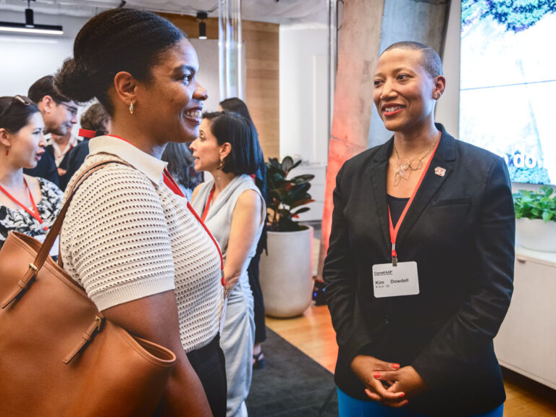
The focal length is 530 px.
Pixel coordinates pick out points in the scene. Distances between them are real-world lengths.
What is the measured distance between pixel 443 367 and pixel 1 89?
24.5ft

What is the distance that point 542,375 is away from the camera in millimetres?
2710

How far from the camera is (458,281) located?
1.37 meters

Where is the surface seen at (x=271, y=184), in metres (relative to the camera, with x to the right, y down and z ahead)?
(-0.06, -0.21, 4.46)

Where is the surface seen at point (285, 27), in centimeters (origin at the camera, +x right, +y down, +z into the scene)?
(9, -219, 638)

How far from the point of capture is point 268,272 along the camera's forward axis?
14.5 ft

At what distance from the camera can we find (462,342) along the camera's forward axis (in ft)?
4.31

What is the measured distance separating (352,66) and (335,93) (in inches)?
12.2

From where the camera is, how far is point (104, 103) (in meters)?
1.05

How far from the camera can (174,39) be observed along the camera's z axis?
103 centimetres

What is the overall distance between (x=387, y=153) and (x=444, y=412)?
0.72 m

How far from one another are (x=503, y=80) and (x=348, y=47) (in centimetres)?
139

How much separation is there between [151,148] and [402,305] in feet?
2.56

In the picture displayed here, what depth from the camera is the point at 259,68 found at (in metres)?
6.29

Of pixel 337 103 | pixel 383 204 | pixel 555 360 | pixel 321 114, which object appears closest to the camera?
pixel 383 204

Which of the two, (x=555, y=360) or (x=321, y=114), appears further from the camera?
(x=321, y=114)

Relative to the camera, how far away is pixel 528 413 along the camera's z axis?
8.95 feet

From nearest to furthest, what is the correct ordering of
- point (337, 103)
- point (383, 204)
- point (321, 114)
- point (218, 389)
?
point (218, 389)
point (383, 204)
point (337, 103)
point (321, 114)

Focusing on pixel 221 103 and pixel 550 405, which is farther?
pixel 221 103

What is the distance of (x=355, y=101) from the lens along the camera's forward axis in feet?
13.9

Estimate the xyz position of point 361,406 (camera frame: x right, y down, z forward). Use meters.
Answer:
(0.23, 0.55, 1.46)

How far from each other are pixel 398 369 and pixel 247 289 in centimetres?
136

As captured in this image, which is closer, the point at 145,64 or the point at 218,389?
the point at 145,64
